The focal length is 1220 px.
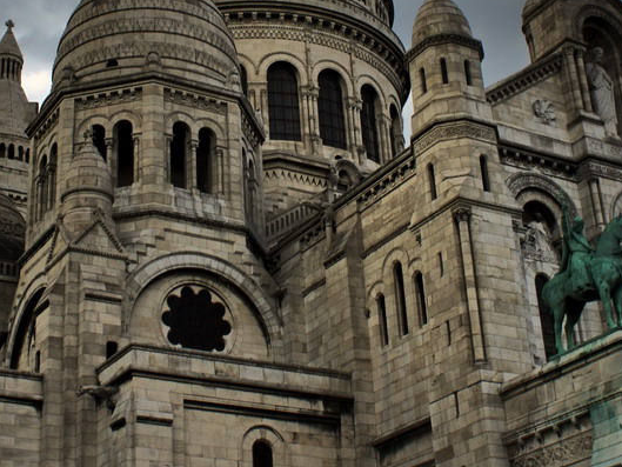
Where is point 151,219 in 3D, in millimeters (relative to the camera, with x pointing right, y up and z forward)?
(-4847, 437, 37154)

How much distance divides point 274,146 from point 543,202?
17.8 m

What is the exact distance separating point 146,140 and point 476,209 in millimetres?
11959

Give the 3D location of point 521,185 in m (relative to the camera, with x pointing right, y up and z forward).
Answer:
(5.72, 1.31, 33.16)

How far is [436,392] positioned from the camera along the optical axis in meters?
31.0

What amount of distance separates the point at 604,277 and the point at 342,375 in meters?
9.38

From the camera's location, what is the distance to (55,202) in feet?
126

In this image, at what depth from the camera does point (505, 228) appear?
104 ft

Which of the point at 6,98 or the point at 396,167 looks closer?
the point at 396,167

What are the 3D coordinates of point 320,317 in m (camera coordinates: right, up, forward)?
(0.28, -2.44, 36.29)

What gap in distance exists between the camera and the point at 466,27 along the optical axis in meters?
34.2

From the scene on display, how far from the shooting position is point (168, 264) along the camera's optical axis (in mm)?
36633

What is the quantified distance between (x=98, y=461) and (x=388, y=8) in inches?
1291

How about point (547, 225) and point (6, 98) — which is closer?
point (547, 225)

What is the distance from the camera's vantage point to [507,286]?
30.9 meters

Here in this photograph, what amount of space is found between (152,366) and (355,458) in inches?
249

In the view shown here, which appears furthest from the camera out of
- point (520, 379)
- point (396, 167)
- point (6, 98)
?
point (6, 98)

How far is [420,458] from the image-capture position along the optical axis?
31.8m

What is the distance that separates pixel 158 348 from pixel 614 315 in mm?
11519

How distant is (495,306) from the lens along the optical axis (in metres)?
30.6

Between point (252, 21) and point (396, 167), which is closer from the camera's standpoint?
point (396, 167)

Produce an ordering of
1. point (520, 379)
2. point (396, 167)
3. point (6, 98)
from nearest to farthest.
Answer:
point (520, 379)
point (396, 167)
point (6, 98)

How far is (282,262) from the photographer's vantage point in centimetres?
3919
